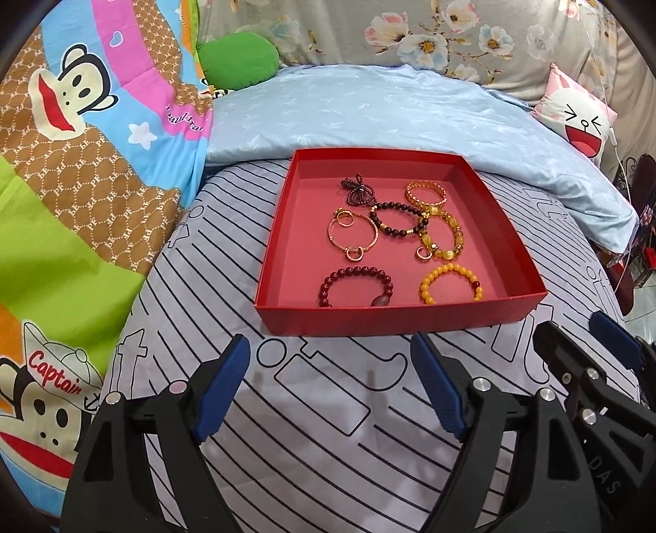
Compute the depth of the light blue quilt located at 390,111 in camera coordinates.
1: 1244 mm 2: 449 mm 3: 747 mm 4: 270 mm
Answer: 2
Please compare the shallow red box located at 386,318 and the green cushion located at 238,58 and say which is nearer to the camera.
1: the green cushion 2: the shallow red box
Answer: 2
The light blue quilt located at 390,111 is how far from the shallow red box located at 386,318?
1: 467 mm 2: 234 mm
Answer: 1
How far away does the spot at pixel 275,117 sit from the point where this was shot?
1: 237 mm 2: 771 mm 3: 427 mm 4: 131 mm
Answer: 3
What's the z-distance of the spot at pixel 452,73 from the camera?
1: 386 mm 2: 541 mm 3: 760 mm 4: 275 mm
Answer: 3
